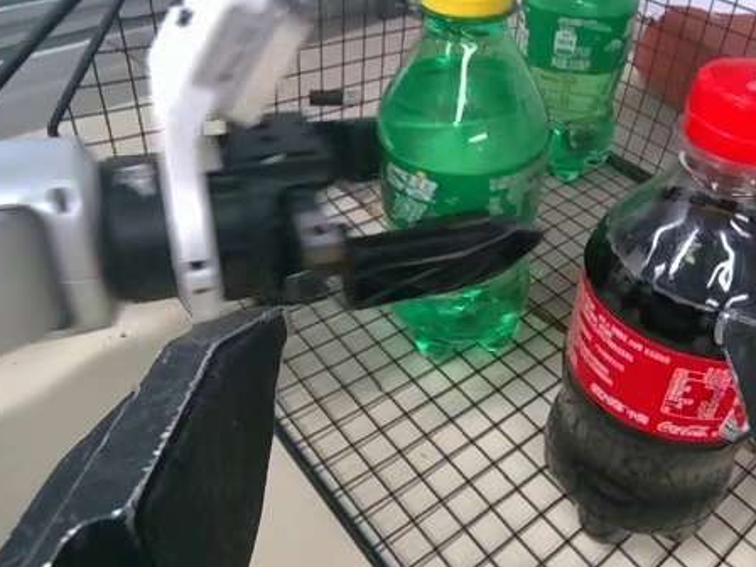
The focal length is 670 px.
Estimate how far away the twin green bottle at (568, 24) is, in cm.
38.6
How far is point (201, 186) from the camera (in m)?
0.202
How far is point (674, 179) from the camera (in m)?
0.180
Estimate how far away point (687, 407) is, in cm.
18.6
